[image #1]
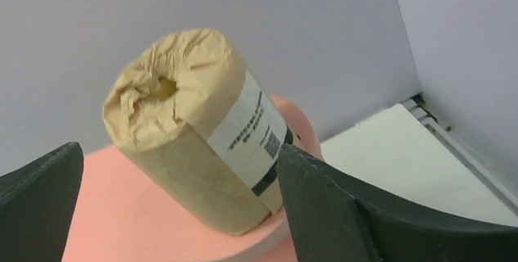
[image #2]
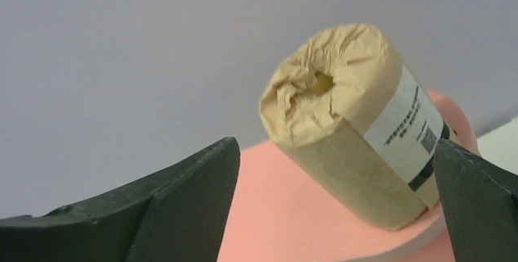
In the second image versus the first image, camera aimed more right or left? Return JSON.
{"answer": "left"}
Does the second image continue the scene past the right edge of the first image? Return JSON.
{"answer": "no"}
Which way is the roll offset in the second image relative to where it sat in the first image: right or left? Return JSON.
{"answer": "right"}
